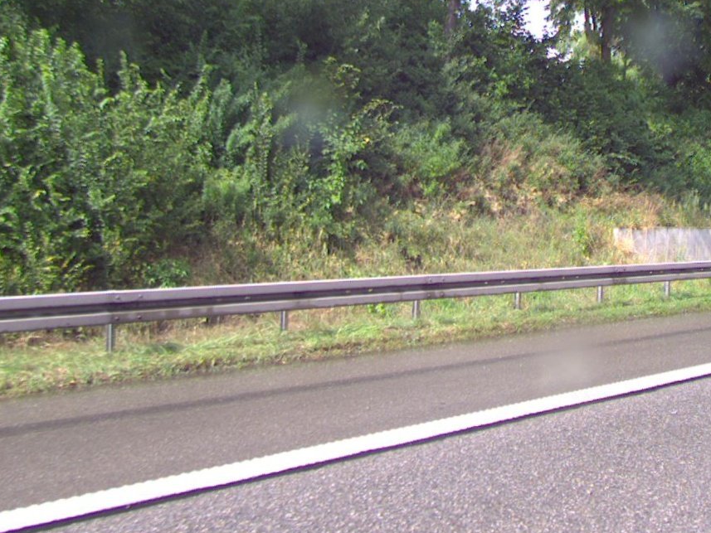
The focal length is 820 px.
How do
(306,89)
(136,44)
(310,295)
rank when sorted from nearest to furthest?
(310,295) < (136,44) < (306,89)

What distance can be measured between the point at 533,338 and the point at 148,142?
6.30m

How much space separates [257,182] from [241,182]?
31 centimetres

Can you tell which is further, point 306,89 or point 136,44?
point 306,89

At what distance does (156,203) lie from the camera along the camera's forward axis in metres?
12.1

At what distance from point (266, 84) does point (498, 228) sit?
218 inches

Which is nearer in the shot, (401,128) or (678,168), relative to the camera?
(401,128)

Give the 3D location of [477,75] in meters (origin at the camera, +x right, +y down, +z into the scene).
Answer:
(3.14, -4.70, 20.73)

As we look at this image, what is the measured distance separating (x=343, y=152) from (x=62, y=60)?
468cm

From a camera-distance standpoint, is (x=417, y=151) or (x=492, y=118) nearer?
(x=417, y=151)

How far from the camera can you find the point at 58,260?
34.9 ft

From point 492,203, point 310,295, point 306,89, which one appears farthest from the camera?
point 492,203

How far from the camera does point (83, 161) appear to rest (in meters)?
10.5

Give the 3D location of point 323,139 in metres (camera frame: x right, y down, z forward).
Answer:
(-0.51, -2.05, 13.71)

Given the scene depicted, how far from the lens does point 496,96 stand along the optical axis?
21.0 m

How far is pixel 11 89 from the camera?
1127 cm

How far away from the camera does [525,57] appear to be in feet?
70.1

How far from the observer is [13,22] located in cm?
1262

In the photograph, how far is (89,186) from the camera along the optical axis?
1059 cm

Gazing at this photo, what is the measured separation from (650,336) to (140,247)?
6.71 metres

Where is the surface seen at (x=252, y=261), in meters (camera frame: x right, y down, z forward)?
(-1.56, -0.08, 12.69)

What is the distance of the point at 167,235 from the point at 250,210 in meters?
1.54

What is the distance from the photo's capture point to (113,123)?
10.5 metres
